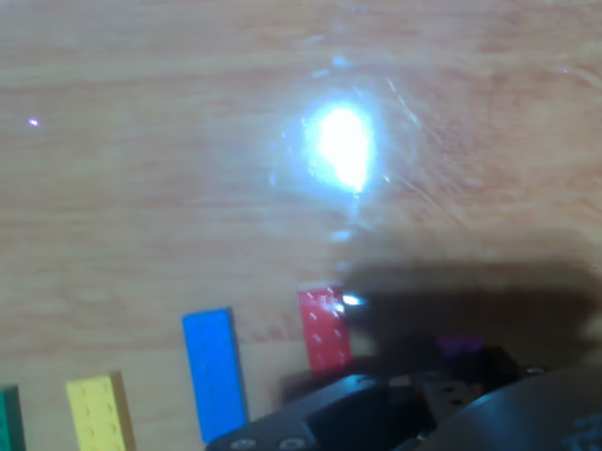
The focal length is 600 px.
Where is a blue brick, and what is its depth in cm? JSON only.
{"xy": [207, 325], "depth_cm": 21.7}
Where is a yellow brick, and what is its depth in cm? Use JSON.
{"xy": [97, 393], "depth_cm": 21.5}
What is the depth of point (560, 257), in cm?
22.9
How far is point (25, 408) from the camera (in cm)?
22.5
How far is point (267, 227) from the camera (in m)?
0.23
